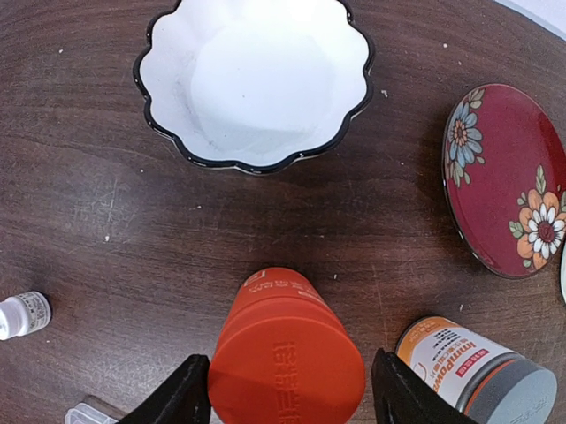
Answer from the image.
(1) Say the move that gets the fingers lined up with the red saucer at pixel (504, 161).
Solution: Right 17.5 cm; up 4.4 cm
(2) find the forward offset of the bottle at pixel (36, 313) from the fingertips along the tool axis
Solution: 5.1 cm
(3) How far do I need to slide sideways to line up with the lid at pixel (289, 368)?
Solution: Left 0.1 cm
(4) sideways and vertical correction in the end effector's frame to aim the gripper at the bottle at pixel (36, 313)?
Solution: Left 18.7 cm; down 4.6 cm
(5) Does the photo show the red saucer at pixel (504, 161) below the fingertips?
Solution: No
